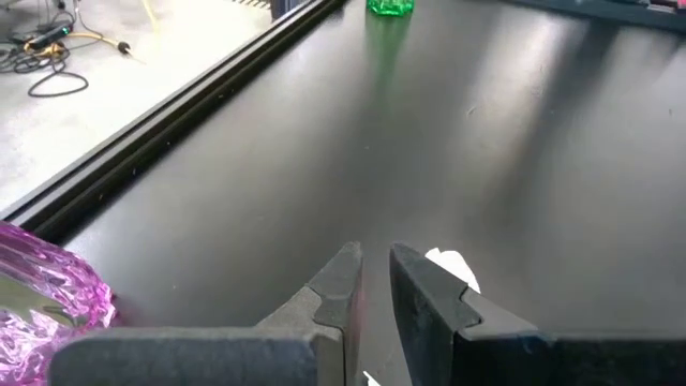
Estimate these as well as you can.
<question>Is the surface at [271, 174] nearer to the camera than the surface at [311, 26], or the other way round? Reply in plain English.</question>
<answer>the surface at [271, 174]</answer>
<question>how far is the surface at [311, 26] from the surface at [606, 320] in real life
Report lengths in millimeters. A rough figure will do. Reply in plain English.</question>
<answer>410 millimetres or so.</answer>
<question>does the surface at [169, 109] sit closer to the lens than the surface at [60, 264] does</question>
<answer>No</answer>
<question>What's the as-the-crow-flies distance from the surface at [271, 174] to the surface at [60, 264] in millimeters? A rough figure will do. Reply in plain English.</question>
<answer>Approximately 136 millimetres.</answer>
